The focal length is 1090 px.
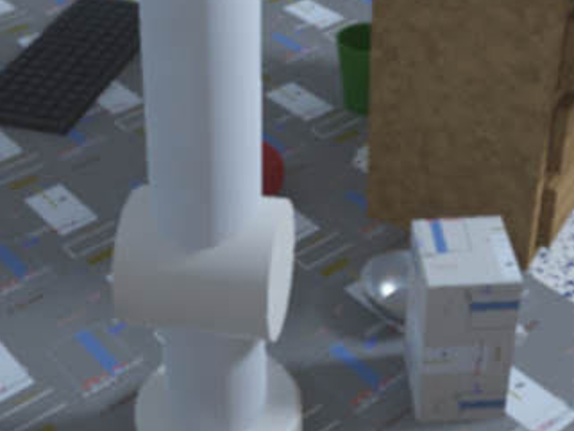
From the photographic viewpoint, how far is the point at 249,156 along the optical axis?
0.685 m

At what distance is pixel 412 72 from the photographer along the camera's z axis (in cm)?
94.0

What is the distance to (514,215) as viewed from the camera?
0.966 meters

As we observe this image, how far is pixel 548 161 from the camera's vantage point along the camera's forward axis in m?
0.944

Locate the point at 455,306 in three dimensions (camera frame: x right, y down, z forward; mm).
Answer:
(120, 65, 784)

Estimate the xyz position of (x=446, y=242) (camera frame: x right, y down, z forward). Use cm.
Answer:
(11.8, 2.0, 80.9)

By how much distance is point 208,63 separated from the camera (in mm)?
637

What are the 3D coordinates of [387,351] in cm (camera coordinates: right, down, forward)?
(8.3, 11.3, 91.8)

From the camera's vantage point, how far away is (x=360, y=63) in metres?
1.157

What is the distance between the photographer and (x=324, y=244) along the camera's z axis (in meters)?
1.031

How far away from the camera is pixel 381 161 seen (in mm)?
1014

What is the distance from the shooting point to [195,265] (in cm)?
70.1
